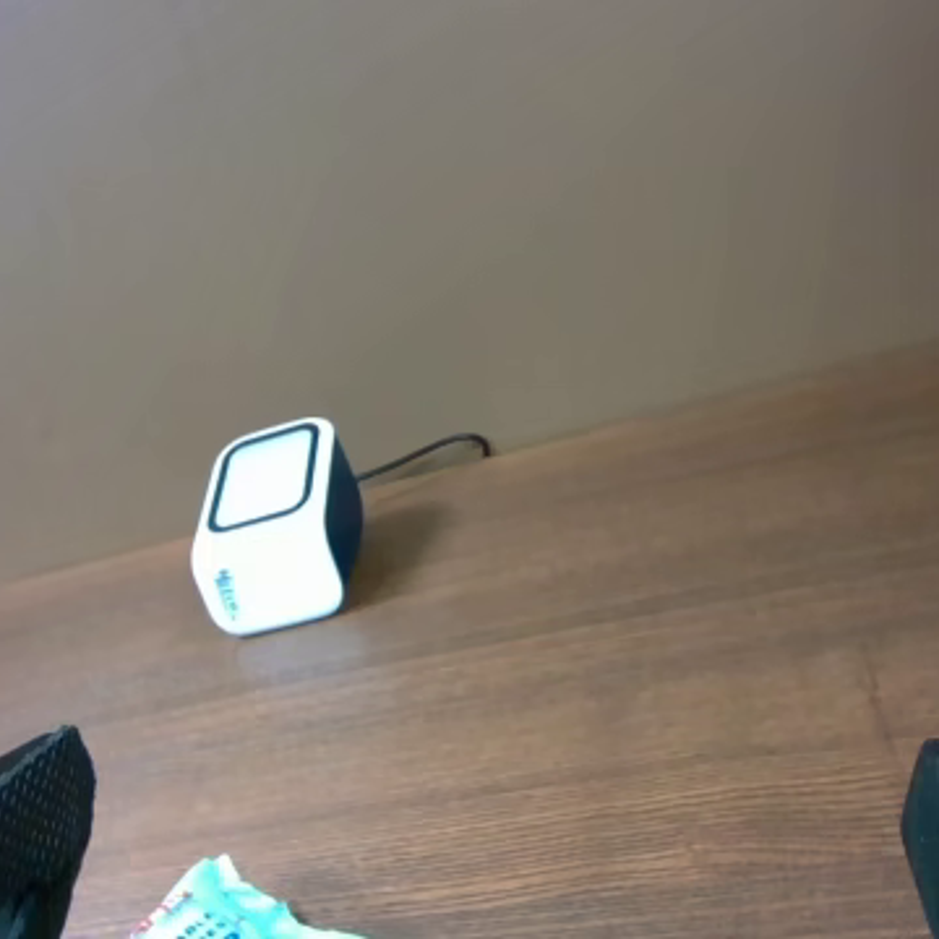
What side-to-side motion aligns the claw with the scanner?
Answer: Left 133 mm.
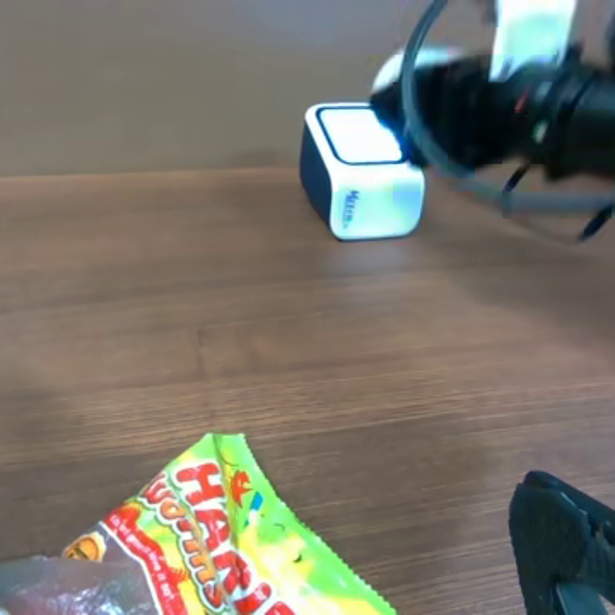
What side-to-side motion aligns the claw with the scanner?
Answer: Right 112 mm.
